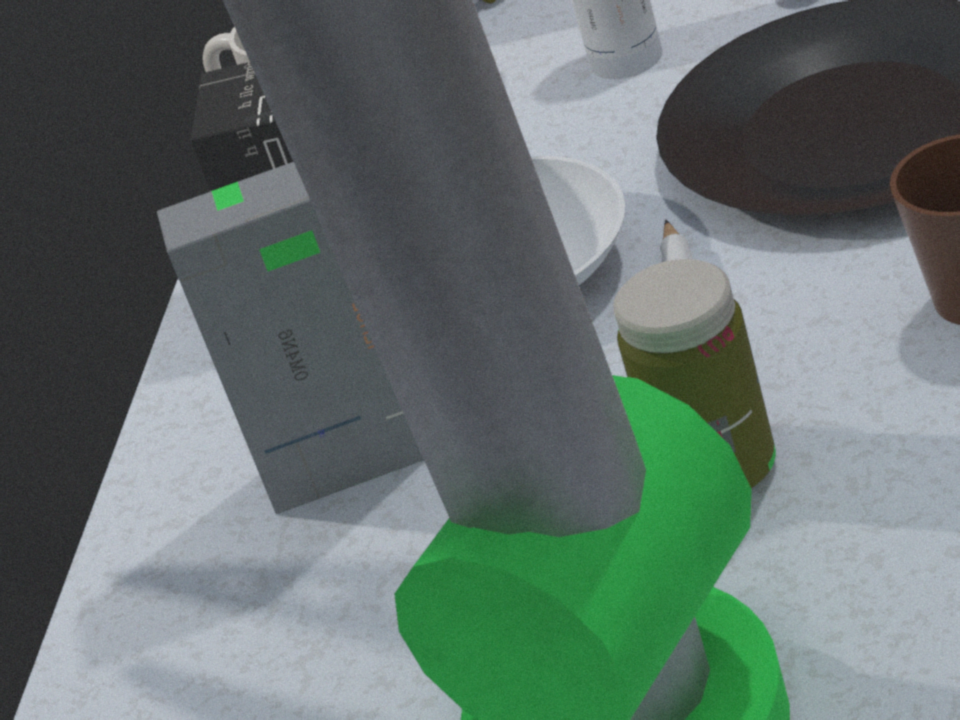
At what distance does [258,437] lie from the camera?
1.217 m

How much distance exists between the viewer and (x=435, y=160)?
0.845m

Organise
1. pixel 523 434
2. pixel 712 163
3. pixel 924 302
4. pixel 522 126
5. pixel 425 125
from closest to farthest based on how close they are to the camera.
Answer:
1. pixel 425 125
2. pixel 523 434
3. pixel 924 302
4. pixel 712 163
5. pixel 522 126

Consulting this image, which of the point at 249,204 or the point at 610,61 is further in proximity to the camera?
the point at 610,61

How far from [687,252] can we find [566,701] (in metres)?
0.409

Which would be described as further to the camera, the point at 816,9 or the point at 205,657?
the point at 816,9

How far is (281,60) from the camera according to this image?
828mm

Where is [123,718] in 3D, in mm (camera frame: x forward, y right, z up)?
(1155, -170, -171)

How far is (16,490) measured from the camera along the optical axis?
108.08 inches

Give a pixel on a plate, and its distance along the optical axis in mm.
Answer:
[816,106], 1409 mm

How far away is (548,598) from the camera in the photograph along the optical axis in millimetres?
921

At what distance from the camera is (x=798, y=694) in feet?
3.457

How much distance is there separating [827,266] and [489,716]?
1.310 feet

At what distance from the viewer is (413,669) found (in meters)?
1.129

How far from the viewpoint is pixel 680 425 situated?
982mm

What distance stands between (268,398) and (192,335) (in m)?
0.204

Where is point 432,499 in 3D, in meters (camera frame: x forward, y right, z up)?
(1.224, -0.024, -0.070)

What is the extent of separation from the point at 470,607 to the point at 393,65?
236 millimetres
